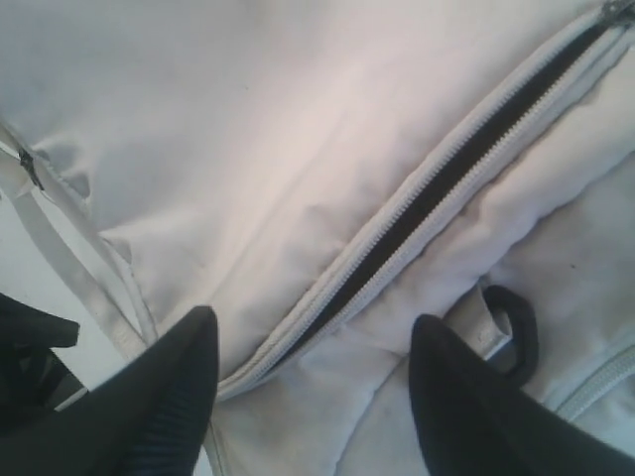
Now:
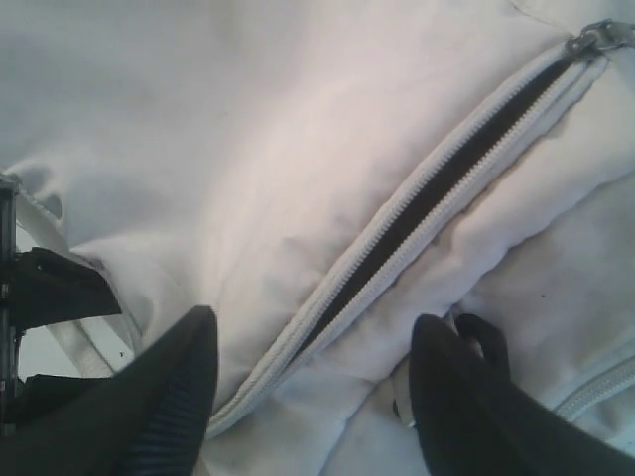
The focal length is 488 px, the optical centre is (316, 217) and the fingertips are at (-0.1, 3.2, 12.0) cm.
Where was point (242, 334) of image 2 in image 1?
[260, 298]
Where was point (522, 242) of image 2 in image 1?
[552, 211]
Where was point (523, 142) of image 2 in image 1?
[555, 109]
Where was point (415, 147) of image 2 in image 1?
[447, 113]
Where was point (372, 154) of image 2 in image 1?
[398, 122]
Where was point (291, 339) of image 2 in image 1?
[311, 305]
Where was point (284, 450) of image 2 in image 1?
[310, 418]
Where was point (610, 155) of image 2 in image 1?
out of view
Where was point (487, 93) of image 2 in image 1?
[521, 59]
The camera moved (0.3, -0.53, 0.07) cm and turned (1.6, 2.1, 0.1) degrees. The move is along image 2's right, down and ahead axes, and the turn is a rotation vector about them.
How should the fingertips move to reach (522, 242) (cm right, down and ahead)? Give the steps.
Match in image 1: (552, 211)
Lens distortion: small
With the camera's turn undone = (552, 211) rotated by (-1.6, -2.1, -0.1) degrees = (530, 224)
Parallax in y = 224 − 242 = -18 px
Pixels from centre = 224 − 217 = 7 px
Depth = (focal length × move down − pixels from centre × move ahead) / parallax = (488 × (-0.53) − 7 × 0.07) / (-18) = (-258.64 − 0.49) / (-18) = -259.13 / (-18) = 14.4 cm
Right of the camera = (x − centre x) × depth / focal length = (522 − 316) × 14.4 / 488 = 6.1 cm
Down from the camera = (y − centre y) × depth / focal length = (242 − 217) × 14.4 / 488 = 0.7 cm
From the fingertips = (right, down, depth) − fingertips = (6.1, 0.7, 14.4) − (-0.1, 3.2, 12.0) = (6.2, -2.5, 2.4) cm
Would the fingertips close on that exact spot? no
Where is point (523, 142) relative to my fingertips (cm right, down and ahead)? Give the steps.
Match in image 1: (555, 109)
Lens distortion: small
With the camera's turn undone = (555, 109) rotated by (-1.6, -2.1, -0.1) degrees = (532, 125)
Parallax in y = 125 − 142 = -17 px
Pixels from centre = 125 − 217 = -92 px
Depth = (focal length × move down − pixels from centre × move ahead) / parallax = (488 × (-0.53) − (-92) × 0.07) / (-17) = (-258.64 − (-6.44)) / (-17) = -252.2 / (-17) = 14.8 cm
Right of the camera = (x − centre x) × depth / focal length = (523 − 316) × 14.8 / 488 = 6.3 cm
Down from the camera = (y − centre y) × depth / focal length = (142 − 217) × 14.8 / 488 = -2.3 cm
From the fingertips = (right, down, depth) − fingertips = (6.3, -2.3, 14.8) − (-0.1, 3.2, 12.0) = (6.4, -5.5, 2.8) cm
Would the fingertips close on that exact spot? no
